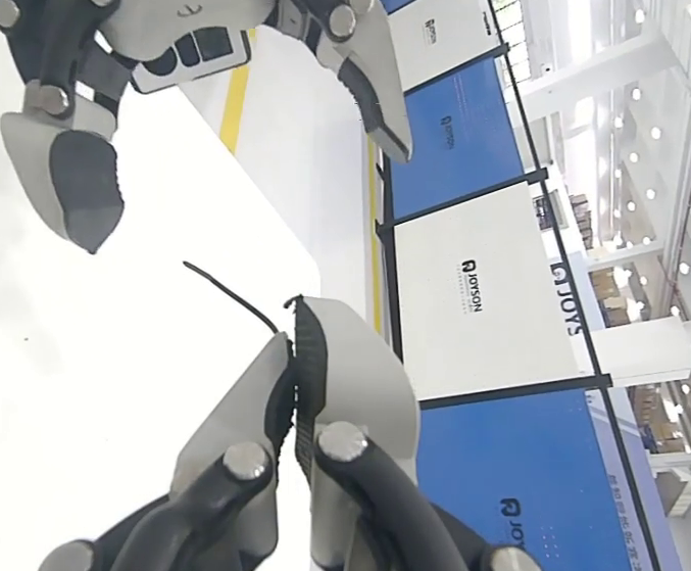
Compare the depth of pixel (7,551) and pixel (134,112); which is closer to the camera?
pixel (7,551)
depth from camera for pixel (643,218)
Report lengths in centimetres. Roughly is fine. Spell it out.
five hundred seventy-nine centimetres
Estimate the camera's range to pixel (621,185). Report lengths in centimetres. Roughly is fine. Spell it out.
five hundred eighty-eight centimetres
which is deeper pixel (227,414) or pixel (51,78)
pixel (51,78)
